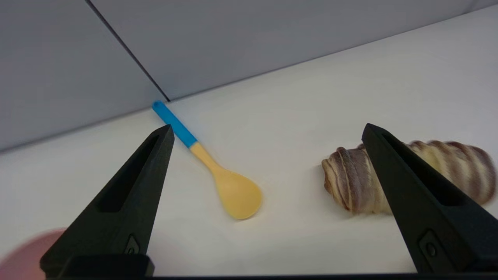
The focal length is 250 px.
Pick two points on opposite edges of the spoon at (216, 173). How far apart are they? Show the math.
Real size ≈ 16.6 cm
Endpoints: (160, 117), (255, 212)
Size in the image = √((255 − 160)² + (212 − 117)²) = 134 px
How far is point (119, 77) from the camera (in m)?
0.276
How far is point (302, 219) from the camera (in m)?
0.266
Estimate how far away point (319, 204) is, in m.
0.270
